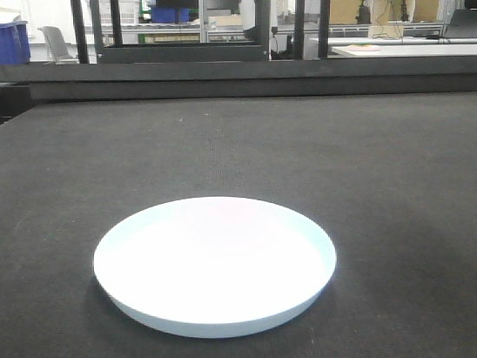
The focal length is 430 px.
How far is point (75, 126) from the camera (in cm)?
80.3
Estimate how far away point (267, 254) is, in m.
0.356
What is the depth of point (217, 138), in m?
0.687
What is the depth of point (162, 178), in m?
0.537
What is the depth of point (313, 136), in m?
0.697
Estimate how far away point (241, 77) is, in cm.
98.8
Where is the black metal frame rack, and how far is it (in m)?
(119, 52), 1.755 m
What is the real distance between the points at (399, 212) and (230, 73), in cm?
65.2
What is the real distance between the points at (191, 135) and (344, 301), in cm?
47.7
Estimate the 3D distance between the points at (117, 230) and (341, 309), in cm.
19.1
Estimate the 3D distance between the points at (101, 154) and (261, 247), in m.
0.362
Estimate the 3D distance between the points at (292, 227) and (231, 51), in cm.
151.4
